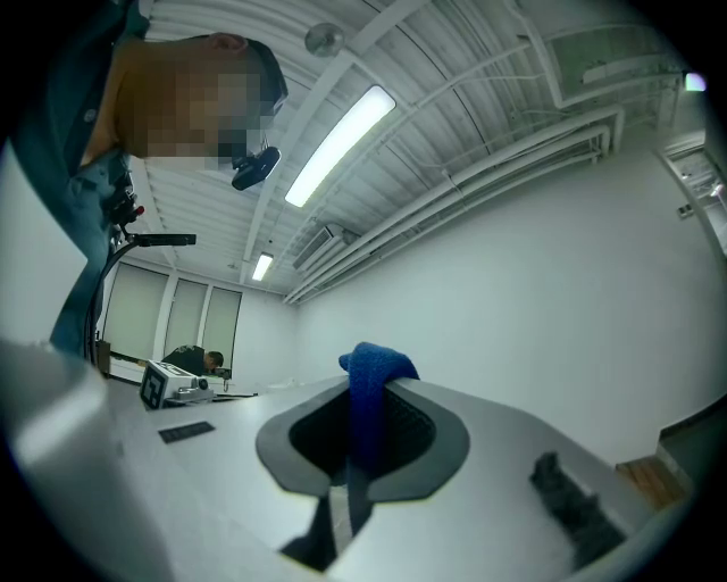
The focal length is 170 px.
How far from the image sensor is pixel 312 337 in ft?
11.630

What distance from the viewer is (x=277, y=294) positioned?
423.3cm

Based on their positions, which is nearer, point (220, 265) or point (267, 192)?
point (267, 192)

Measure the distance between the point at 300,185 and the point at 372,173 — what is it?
71.5cm

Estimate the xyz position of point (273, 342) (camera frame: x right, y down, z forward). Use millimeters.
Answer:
(-2349, 1281, 3824)

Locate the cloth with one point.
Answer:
(372, 376)

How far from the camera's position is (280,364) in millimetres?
3769

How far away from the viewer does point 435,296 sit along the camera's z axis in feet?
5.347

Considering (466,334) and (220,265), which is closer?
(466,334)

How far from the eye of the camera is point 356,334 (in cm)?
245.2

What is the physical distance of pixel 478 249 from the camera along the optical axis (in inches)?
53.93

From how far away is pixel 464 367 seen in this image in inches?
49.61

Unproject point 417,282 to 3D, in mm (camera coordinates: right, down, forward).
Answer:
(541, -93, 1832)

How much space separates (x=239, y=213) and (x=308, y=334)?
2820 millimetres

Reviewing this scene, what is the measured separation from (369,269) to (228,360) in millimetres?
3786

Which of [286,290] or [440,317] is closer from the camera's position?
[440,317]

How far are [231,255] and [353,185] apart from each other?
264.5cm

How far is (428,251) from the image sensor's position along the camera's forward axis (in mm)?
1793
